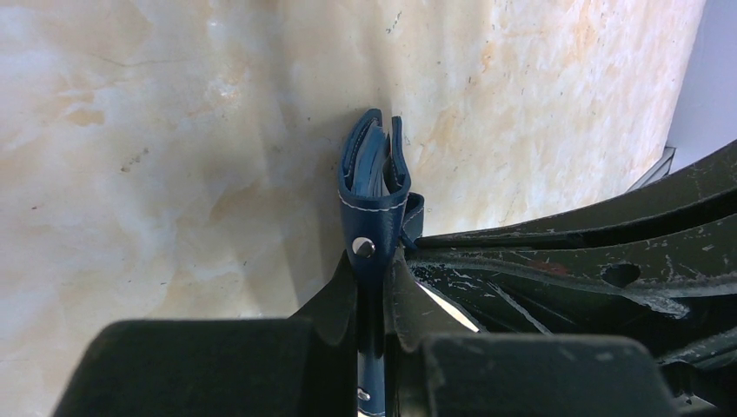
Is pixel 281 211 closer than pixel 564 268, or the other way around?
pixel 564 268

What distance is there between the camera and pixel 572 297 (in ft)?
0.41

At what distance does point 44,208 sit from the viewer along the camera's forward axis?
95 millimetres

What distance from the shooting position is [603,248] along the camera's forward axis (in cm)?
11.5

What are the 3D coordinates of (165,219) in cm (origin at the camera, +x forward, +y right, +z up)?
(11.6, -6.5, -0.3)

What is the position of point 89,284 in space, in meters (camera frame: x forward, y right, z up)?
(0.107, -0.082, -0.022)

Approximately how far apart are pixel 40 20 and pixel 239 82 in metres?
0.05

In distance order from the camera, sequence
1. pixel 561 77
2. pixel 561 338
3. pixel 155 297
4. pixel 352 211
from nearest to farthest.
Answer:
pixel 561 338 < pixel 352 211 < pixel 155 297 < pixel 561 77

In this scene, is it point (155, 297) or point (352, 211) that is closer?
point (352, 211)

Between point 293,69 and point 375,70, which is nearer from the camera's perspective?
point 293,69

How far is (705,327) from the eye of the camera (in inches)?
3.84

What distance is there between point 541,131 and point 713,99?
19.40 inches

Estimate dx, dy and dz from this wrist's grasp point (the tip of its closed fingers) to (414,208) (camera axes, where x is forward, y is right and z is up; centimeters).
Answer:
(2.0, 1.8, 1.9)

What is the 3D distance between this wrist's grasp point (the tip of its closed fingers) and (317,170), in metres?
0.04

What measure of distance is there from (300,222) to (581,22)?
0.845 feet

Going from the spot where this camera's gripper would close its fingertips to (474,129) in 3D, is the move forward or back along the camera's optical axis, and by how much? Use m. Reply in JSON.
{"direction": "forward", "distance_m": 0.067}

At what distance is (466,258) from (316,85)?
85 mm

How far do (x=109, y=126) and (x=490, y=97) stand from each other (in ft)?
0.61

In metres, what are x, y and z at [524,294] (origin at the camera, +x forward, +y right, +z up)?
(0.135, 0.054, -0.031)

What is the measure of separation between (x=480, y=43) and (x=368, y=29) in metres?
0.08

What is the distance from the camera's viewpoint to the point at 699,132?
0.59m

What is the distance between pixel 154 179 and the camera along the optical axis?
0.11 m

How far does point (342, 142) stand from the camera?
6.10 inches

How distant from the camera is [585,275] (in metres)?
0.11

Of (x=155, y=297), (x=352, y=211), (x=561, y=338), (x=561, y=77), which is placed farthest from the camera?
(x=561, y=77)

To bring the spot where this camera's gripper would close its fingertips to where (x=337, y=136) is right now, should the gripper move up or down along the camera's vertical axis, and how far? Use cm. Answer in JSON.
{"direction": "up", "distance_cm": 4.8}

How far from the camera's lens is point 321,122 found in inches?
5.69
